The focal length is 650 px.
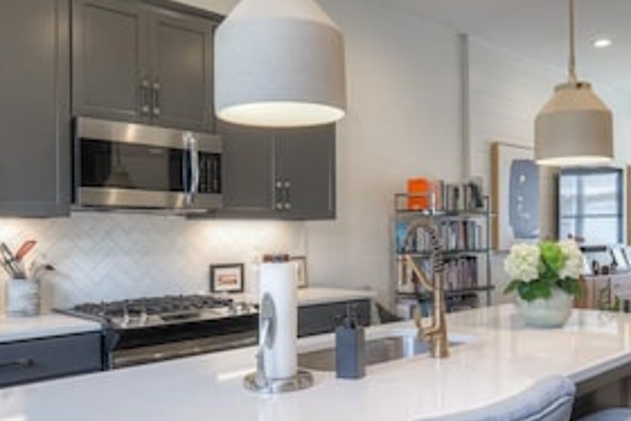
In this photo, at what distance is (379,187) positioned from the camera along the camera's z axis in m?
5.00

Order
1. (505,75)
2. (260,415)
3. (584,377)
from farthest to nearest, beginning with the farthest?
(505,75) > (584,377) > (260,415)

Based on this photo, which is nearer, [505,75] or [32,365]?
[32,365]

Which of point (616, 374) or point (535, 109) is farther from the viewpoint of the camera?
point (535, 109)

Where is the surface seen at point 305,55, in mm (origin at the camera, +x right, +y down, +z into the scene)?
(-17, -362, 1560)

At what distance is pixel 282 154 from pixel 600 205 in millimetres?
5026

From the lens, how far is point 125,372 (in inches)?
75.0

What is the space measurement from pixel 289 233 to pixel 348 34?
1526 mm

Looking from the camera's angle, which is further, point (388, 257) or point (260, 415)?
point (388, 257)

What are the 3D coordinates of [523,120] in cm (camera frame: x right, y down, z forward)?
(214, -91, 653)

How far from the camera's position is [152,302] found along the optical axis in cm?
334

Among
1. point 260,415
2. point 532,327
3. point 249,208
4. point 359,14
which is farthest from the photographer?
point 359,14

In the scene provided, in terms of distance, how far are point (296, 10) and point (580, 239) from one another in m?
6.39

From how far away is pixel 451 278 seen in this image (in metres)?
5.16

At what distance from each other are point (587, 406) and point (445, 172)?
137 inches

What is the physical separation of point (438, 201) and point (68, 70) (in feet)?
9.63

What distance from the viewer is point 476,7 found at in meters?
5.13

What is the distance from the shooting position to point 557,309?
101 inches

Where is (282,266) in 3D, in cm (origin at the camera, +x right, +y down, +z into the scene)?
(-7, 14, 161)

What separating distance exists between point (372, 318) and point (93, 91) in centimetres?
213

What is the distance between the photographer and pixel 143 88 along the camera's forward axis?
11.0 ft

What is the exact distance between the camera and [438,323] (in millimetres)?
2039

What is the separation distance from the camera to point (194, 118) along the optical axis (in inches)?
139
